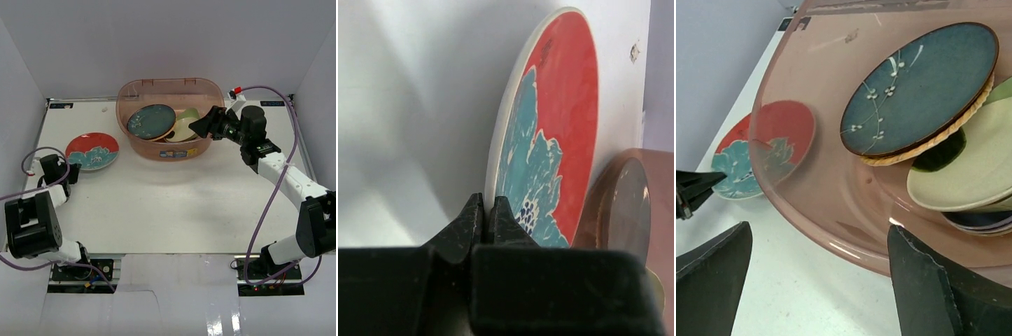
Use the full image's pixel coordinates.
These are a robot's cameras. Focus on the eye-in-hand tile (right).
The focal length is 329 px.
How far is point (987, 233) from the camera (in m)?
0.283
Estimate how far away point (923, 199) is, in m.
0.302
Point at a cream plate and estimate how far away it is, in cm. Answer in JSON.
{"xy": [992, 152], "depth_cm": 30.0}
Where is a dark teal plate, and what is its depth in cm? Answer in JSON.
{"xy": [920, 85], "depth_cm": 41.2}
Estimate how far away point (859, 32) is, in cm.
57.8
